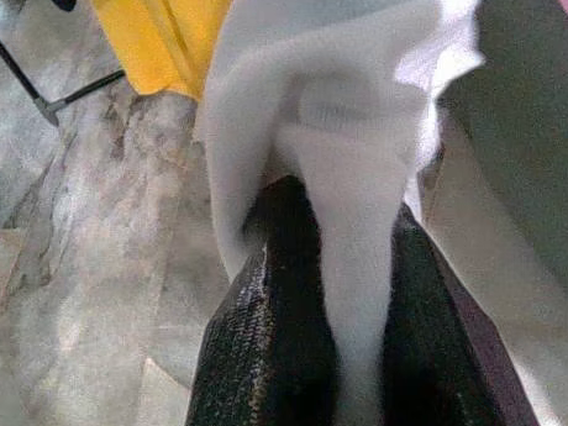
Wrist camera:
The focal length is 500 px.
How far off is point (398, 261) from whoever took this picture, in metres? Roughly 0.062 meters
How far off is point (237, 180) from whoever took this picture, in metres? Roughly 0.086 meters
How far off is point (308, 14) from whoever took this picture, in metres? Roughly 0.074 meters
